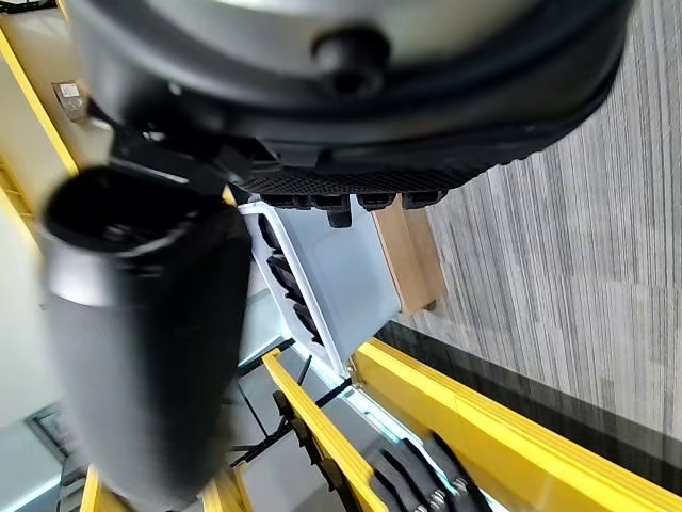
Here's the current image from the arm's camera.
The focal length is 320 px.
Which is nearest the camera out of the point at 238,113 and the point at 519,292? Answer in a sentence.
Out of the point at 238,113 and the point at 519,292, closest to the camera is the point at 238,113.
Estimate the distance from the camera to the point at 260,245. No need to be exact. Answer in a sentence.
The estimated depth of the point at 260,245 from the camera is 112 centimeters.
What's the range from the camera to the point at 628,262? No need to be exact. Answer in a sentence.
The camera sees the point at 628,262 at a depth of 62 centimeters.
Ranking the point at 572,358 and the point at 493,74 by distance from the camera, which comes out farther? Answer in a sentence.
Of the point at 572,358 and the point at 493,74, the one farther from the camera is the point at 572,358.
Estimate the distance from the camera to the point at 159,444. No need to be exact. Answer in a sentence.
The camera is separated from the point at 159,444 by 10 centimeters.
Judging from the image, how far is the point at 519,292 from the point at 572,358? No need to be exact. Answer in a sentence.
The estimated distance from the point at 572,358 to the point at 519,292 is 20 centimeters.
